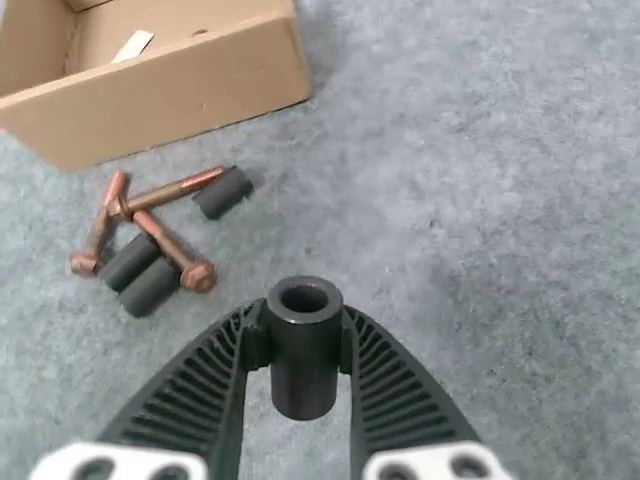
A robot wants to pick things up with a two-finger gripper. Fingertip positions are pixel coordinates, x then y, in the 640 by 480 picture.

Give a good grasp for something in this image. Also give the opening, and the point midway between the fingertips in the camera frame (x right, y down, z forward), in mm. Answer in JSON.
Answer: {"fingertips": [[186, 226], [270, 173]], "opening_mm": 61, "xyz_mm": [-62, -25, 279]}

